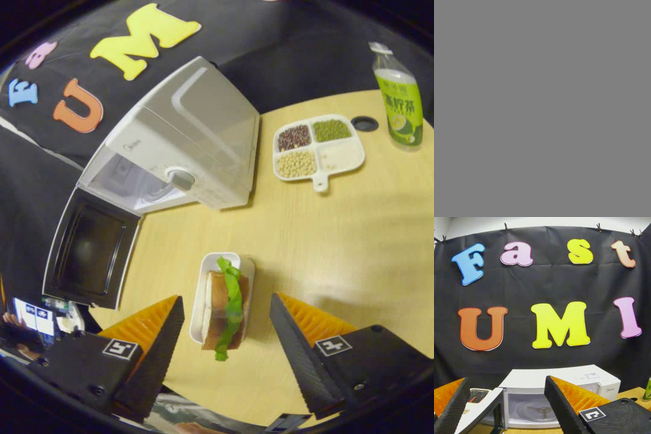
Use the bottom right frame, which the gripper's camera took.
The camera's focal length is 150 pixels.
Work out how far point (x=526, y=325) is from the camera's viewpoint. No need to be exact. 84 centimetres
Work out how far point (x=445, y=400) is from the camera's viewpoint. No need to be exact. 9 centimetres
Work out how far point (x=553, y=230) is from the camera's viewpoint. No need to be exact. 94 centimetres
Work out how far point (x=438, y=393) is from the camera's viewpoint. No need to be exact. 9 centimetres
